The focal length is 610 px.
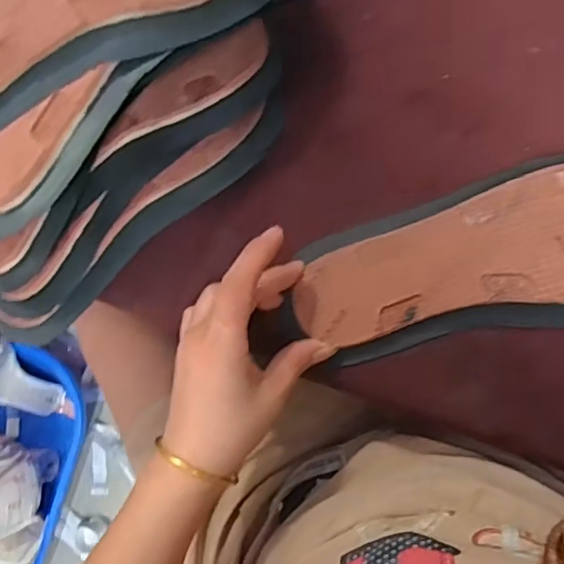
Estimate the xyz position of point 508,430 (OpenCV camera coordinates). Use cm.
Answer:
(14.5, 9.6, 38.5)

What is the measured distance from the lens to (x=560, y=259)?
36.2 centimetres

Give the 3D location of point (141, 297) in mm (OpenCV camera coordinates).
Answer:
(-100, 12, 434)

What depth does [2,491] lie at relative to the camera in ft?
2.899

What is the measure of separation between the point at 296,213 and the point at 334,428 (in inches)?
7.47

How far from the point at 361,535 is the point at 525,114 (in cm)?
28.3

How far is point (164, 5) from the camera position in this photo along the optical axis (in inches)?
13.17

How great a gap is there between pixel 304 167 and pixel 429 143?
82 mm

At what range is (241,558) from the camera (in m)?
0.431

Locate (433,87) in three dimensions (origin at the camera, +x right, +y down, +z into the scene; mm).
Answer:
(96, -121, 403)

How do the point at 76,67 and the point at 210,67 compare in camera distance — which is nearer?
the point at 76,67

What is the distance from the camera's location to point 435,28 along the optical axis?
39.7 cm

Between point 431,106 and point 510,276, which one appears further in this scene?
point 431,106

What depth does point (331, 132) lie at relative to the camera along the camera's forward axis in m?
0.411

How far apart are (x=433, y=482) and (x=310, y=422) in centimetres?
14.3

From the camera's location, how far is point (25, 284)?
1.281 ft

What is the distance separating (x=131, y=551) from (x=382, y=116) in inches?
12.14

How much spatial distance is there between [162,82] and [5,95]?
0.089 metres

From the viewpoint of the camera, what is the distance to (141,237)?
1.344ft

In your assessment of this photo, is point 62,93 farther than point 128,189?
No

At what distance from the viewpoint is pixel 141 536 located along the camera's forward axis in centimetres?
32.9
